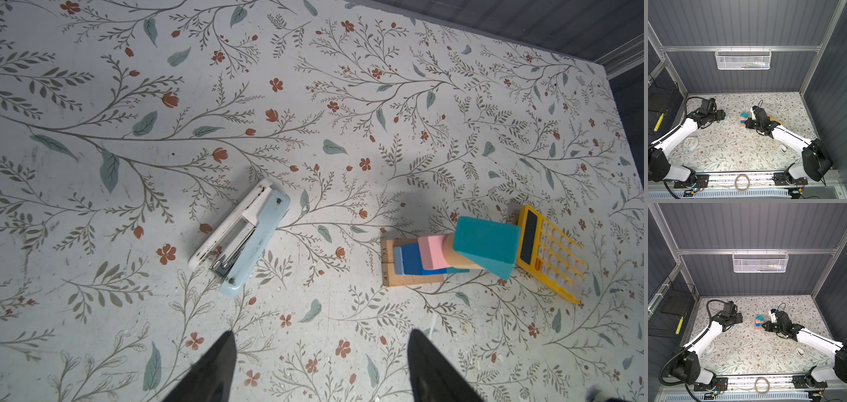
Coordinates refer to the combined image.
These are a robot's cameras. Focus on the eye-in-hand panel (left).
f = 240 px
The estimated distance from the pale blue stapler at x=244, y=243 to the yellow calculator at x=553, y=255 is 43.4 cm.
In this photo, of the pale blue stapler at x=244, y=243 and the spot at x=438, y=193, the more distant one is the spot at x=438, y=193.
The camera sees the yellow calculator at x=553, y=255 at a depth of 35.8 cm.
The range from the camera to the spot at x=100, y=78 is 24.5 cm.
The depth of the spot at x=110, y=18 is 26.0 cm.
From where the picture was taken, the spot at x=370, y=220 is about 29.8 cm away.
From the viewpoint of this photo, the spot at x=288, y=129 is 29.3 cm away.
